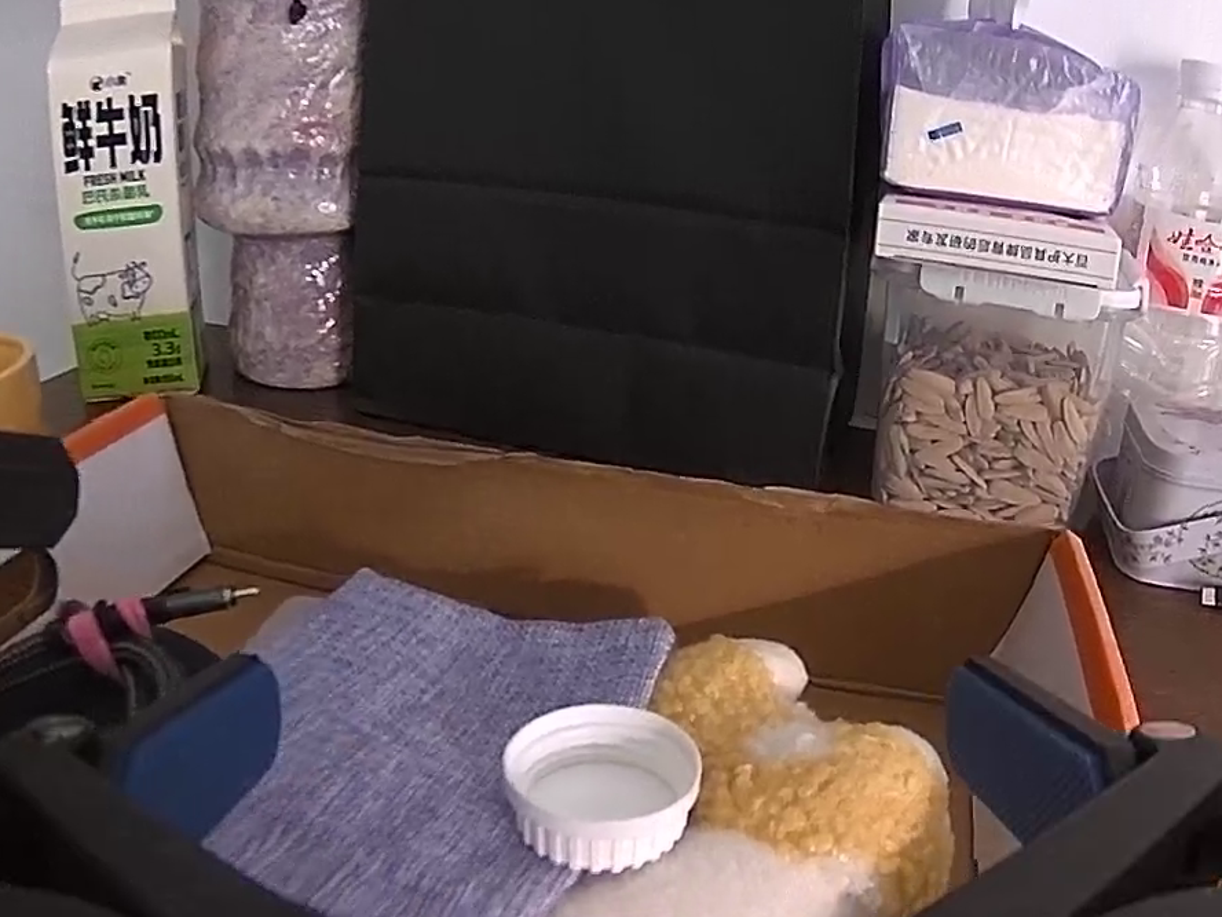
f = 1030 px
Input: If a divider were set up midway between the yellow-and-white plush and the white bottle cap located at (x=602, y=781), which compartment would the yellow-and-white plush end up in, from the camera's view: right or left?
Output: Right.
Input: Would a gripper nudging the yellow-and-white plush straight to the image's closest side edge push it right or left?
Output: Right.
Input: If the two vertical halves of the frame changed places, would the part of the blue-grey cloth located at (x=380, y=818) be found to the left of the centre line?
Output: No.
